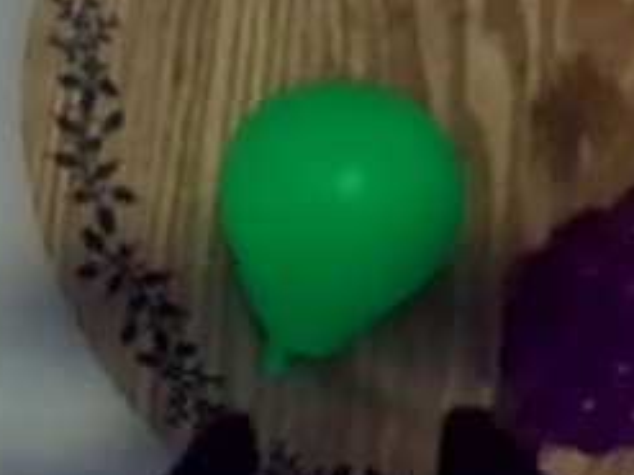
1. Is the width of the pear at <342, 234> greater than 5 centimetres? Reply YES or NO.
YES
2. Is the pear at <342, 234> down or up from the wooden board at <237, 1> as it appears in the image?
down
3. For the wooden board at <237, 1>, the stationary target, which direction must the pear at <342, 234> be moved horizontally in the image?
left
